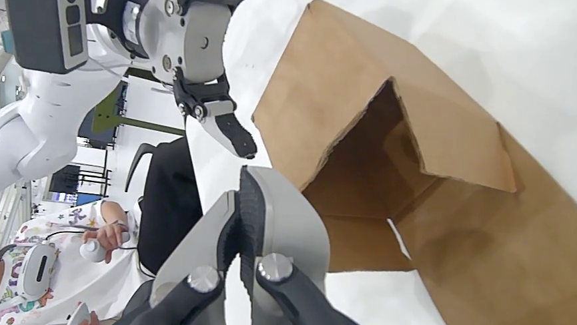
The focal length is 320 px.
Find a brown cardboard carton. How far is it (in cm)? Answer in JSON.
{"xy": [531, 269], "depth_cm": 13.1}
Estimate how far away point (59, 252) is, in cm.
88.0
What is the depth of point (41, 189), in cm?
464.3
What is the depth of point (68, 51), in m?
0.177
